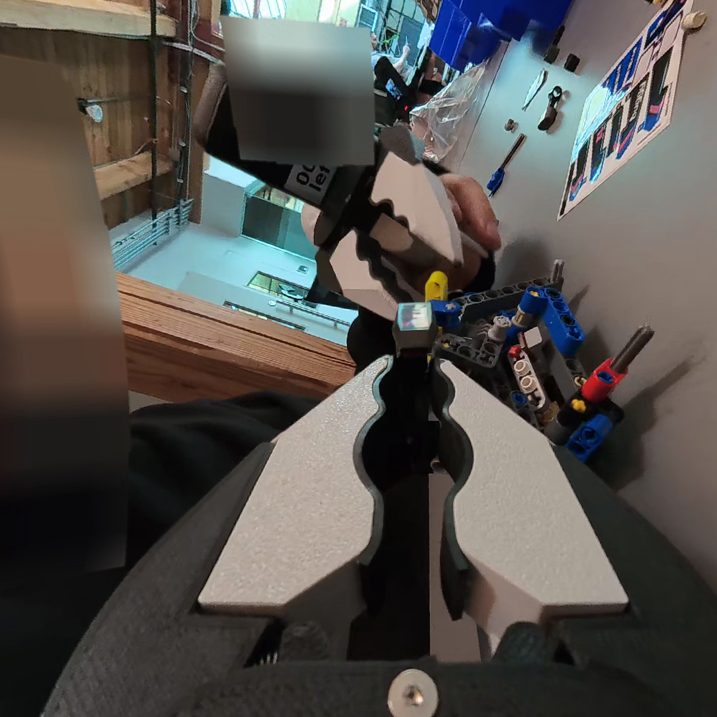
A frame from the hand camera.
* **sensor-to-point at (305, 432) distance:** 10 cm
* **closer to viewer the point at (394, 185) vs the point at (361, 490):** The point at (361, 490)
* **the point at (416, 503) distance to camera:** 32 cm
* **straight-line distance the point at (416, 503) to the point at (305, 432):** 25 cm
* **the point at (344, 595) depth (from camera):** 7 cm
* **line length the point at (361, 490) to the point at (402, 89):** 274 cm
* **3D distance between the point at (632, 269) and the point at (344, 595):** 16 cm
